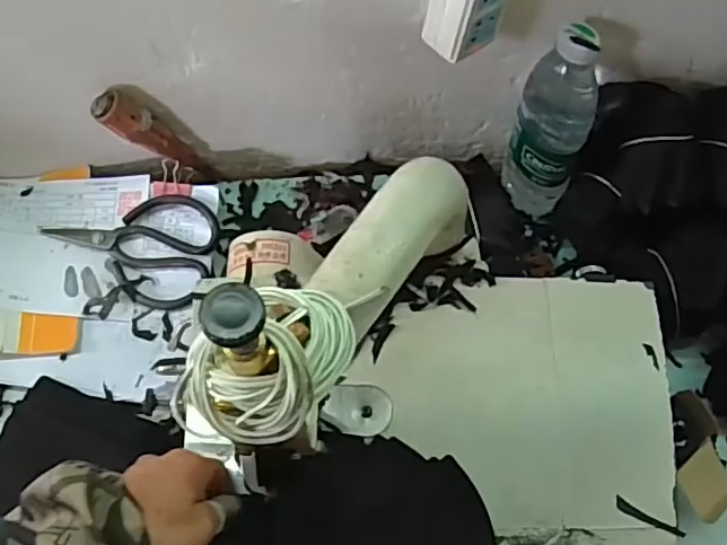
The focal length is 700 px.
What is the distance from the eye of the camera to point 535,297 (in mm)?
490

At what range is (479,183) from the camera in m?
0.667

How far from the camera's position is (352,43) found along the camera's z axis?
0.549 meters

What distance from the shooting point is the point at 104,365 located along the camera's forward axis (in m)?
0.600

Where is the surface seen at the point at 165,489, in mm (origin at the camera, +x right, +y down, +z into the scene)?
(-102, 113, 339)

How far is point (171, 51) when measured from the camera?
1.779ft

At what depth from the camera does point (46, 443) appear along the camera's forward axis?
524 millimetres

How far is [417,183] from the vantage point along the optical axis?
393 mm

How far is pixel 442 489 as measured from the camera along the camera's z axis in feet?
1.381

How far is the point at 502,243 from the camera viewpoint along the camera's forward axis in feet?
2.096
